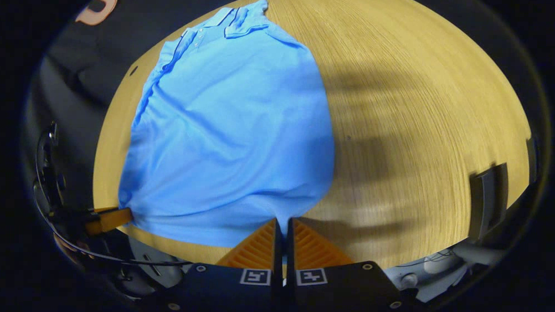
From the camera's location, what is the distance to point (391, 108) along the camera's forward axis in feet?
0.428

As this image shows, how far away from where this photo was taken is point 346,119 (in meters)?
0.143

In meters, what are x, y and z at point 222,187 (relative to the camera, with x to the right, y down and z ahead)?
(-0.052, 0.034, 0.162)

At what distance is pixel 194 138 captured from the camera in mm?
190

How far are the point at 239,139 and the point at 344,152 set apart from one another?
0.099 m

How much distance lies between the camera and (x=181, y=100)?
22.5cm

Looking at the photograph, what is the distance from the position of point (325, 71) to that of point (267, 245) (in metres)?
0.187

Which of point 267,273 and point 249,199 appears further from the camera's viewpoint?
point 249,199

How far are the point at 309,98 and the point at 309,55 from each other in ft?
0.230

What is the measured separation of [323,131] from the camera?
0.147m

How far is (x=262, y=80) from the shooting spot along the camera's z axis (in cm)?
18.4

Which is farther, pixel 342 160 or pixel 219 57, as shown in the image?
pixel 219 57

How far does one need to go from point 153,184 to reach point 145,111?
17.1 centimetres

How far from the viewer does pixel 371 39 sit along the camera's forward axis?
6.07 inches

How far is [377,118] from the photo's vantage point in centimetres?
13.4

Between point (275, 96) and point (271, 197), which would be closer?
point (271, 197)

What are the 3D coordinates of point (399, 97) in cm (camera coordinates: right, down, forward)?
(11.4, -6.1, 13.0)
